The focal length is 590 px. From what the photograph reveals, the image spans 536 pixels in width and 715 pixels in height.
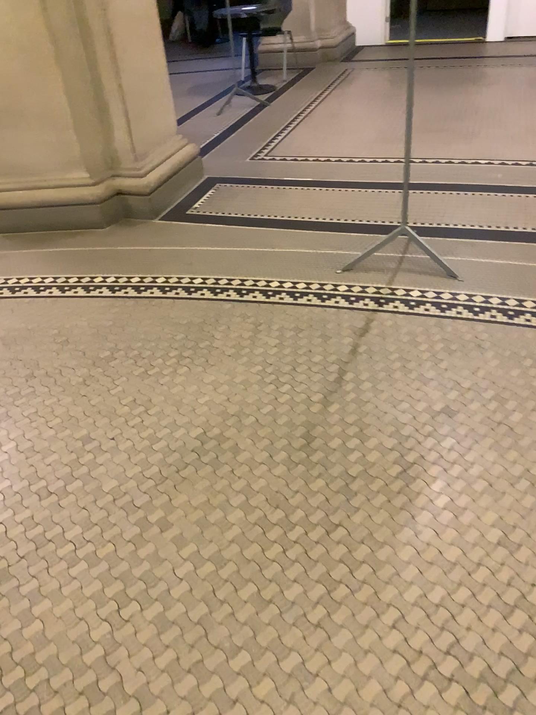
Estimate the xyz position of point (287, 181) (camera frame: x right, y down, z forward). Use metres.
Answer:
(0.13, -1.06, 3.75)

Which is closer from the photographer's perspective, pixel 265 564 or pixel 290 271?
pixel 265 564

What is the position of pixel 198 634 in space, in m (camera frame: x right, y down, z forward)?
(-0.16, 0.65, 1.36)

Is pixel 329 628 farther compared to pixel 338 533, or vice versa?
pixel 338 533

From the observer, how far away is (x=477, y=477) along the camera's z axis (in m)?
1.66

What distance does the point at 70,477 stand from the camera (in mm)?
1803

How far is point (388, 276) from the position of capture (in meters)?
2.65

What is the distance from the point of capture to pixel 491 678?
1.22 metres

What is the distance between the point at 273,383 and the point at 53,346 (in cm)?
96

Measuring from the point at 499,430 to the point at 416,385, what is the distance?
1.03ft

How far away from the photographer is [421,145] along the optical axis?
411 cm

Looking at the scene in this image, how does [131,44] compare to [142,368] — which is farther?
[131,44]

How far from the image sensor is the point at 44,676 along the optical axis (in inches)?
51.5

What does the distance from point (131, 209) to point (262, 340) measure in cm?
155

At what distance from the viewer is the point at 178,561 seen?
1520mm

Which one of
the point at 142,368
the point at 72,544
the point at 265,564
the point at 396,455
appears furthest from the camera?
the point at 142,368

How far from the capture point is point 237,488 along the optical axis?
1.70 meters

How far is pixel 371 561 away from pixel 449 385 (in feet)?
2.45

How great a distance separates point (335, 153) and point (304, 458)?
2913mm

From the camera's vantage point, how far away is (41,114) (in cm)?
313

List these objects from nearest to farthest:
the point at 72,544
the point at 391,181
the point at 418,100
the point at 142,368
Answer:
the point at 72,544, the point at 142,368, the point at 391,181, the point at 418,100

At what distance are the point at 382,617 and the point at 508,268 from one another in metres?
1.80

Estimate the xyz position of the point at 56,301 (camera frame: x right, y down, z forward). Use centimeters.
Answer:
(-97, -22, 273)
